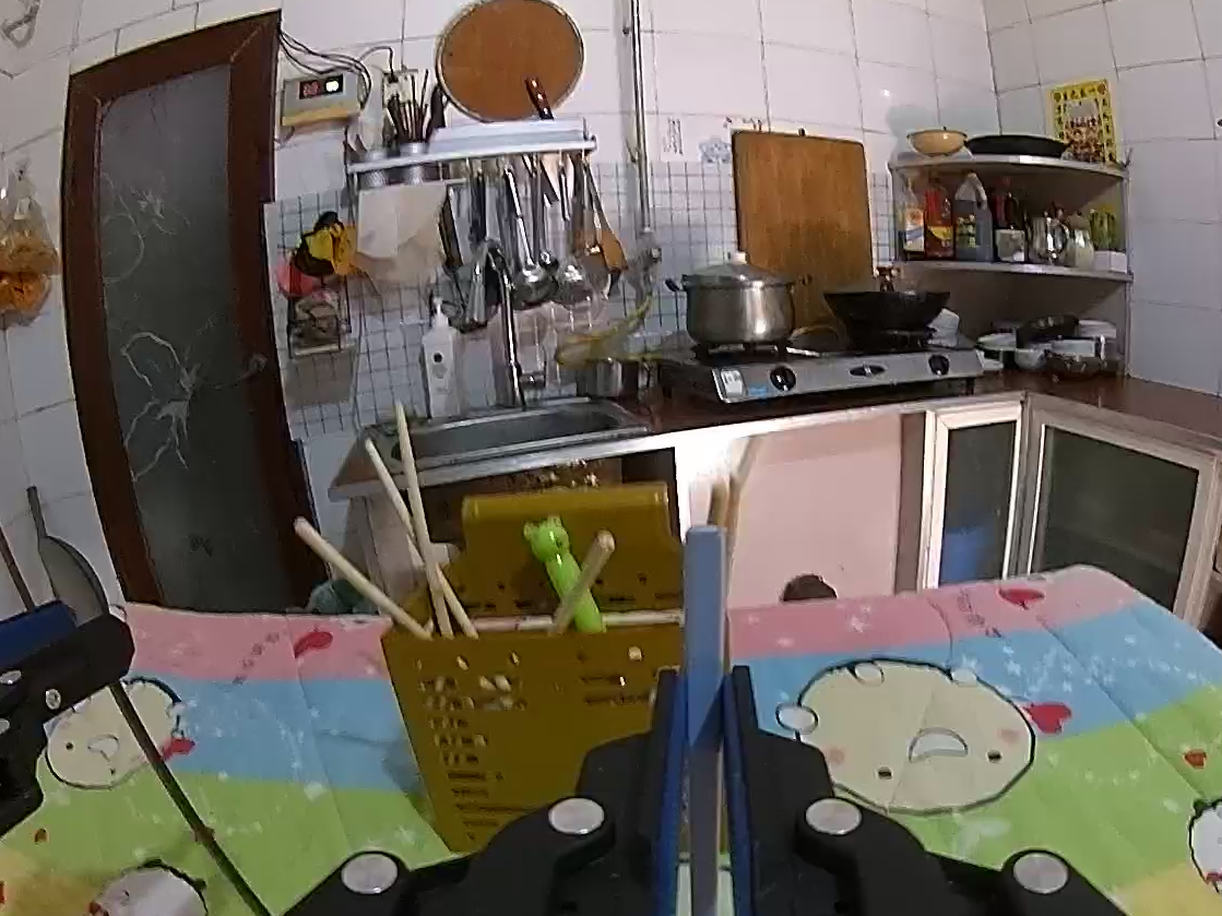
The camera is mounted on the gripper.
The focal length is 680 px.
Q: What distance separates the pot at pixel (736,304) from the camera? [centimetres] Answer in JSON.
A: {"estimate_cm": 138.1}
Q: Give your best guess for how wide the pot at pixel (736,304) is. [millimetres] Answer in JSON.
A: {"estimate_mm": 234}
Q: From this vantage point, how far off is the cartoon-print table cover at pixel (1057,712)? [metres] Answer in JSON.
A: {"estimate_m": 0.363}
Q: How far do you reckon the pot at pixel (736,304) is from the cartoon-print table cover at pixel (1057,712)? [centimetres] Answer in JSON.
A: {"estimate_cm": 117.2}
